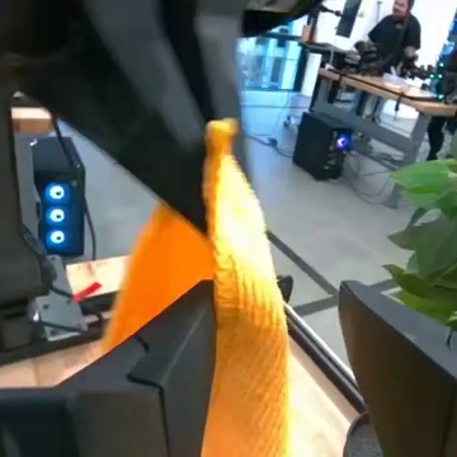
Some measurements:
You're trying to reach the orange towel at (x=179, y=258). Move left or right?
I'd say left.
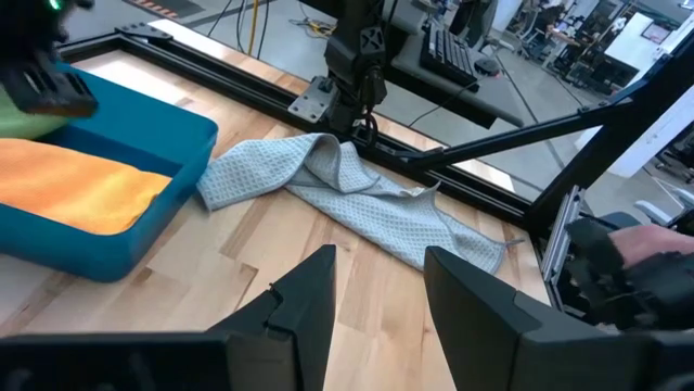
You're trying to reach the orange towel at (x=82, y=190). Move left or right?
I'd say left.
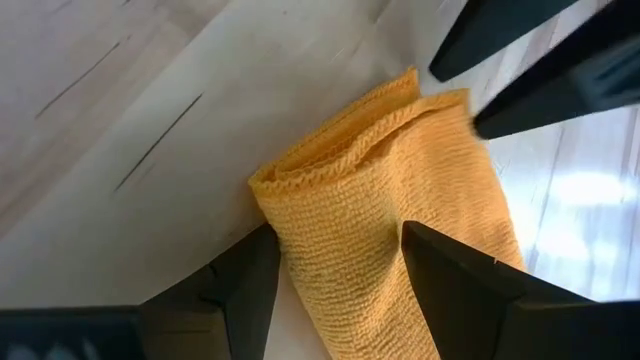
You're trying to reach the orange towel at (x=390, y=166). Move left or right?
I'd say right.
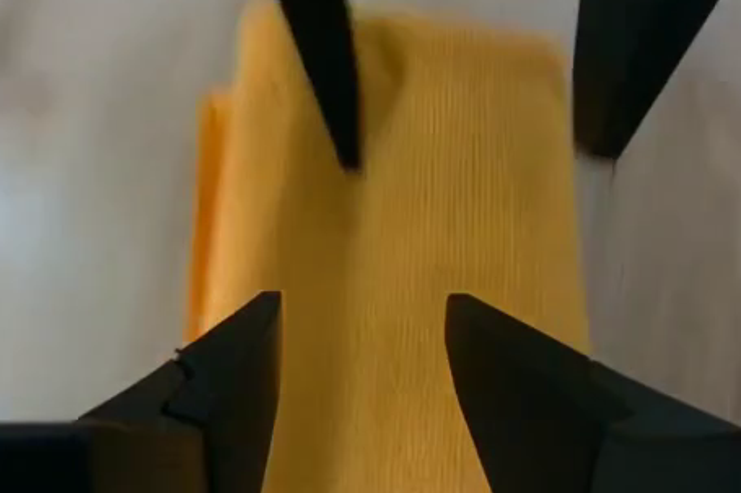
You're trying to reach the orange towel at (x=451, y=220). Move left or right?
I'd say right.
